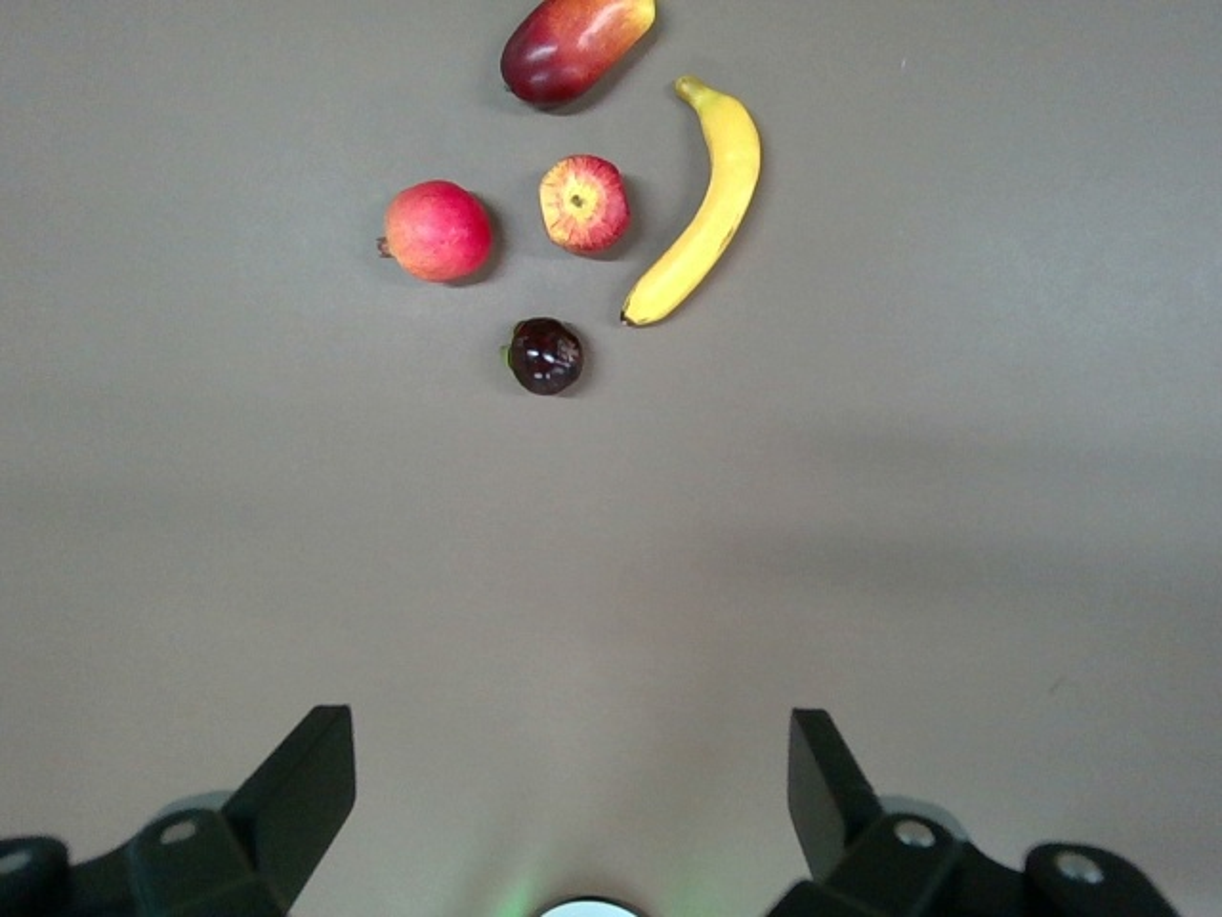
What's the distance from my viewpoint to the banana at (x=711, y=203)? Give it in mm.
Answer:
558 mm
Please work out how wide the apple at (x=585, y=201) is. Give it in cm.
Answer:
6.3 cm
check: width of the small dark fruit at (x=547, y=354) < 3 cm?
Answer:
nope
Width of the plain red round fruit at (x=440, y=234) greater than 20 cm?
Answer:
nope
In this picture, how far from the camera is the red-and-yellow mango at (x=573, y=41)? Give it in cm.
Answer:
52.6 cm
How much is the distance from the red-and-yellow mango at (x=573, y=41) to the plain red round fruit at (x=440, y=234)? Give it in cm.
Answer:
16.7 cm
